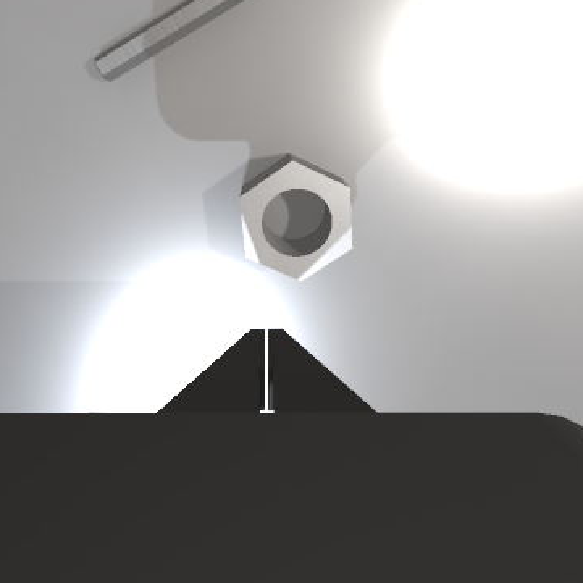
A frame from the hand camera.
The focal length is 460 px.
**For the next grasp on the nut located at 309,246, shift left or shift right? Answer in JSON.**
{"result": "right"}

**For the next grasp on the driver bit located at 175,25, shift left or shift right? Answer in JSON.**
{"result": "left"}

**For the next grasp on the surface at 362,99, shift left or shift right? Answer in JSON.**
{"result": "right"}

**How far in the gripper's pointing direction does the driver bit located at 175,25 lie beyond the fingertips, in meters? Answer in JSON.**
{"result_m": 0.034}

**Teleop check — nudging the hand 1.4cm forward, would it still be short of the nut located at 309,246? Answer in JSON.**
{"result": true}

